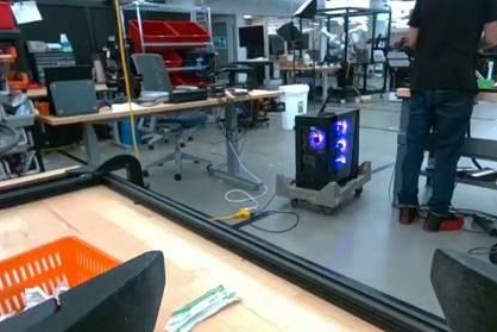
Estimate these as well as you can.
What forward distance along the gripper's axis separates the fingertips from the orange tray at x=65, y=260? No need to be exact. Something like 26 centimeters.
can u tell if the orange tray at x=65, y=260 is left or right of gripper Left for the orange tray at x=65, y=260.
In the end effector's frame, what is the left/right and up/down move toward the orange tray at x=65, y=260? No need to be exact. Move the gripper 21 centimeters to the left and 15 centimeters down.
